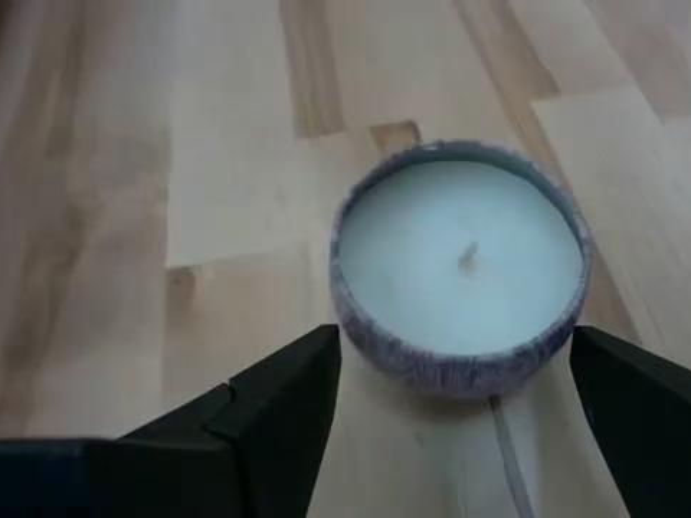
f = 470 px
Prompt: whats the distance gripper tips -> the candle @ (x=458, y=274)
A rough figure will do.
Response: 2 cm away.

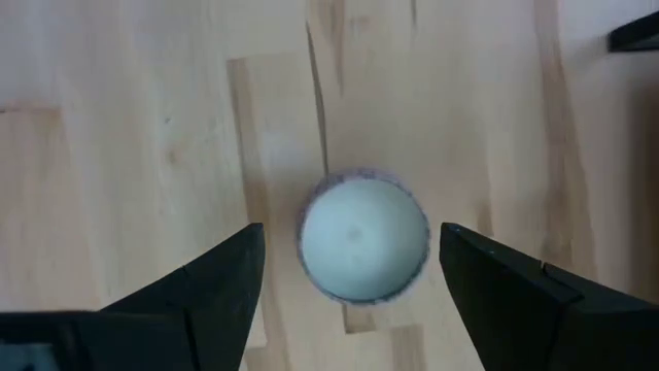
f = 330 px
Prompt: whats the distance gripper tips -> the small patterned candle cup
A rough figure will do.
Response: 4 cm away.

